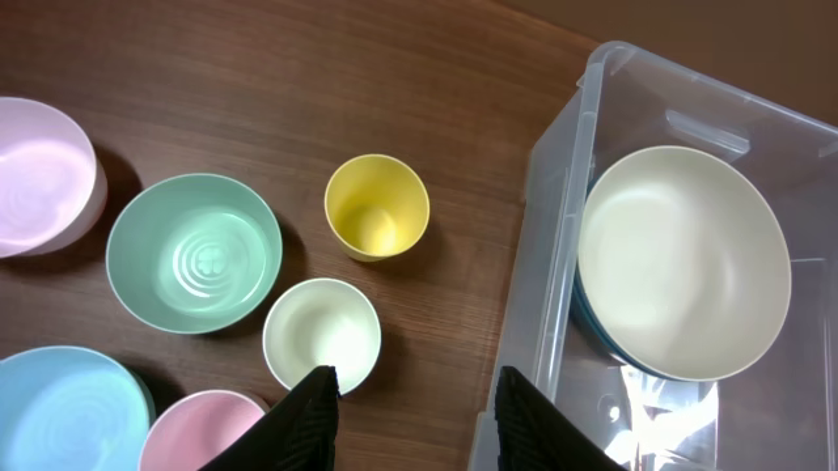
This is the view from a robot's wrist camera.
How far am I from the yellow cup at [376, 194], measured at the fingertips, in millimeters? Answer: 286mm.
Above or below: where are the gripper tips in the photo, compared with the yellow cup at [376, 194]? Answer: Below.
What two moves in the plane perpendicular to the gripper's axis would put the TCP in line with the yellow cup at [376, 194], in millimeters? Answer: 39mm left and 57mm down.
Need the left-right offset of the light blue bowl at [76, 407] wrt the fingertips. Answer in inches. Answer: 10in left.
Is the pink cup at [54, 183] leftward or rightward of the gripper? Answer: Left.
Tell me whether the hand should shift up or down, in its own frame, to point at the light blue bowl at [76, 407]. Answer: Down.
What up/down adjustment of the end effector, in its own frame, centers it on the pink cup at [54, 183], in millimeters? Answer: 40mm down.
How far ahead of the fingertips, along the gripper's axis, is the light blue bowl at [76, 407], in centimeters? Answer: 15cm.
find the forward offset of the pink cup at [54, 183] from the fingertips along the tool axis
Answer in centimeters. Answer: 26cm.
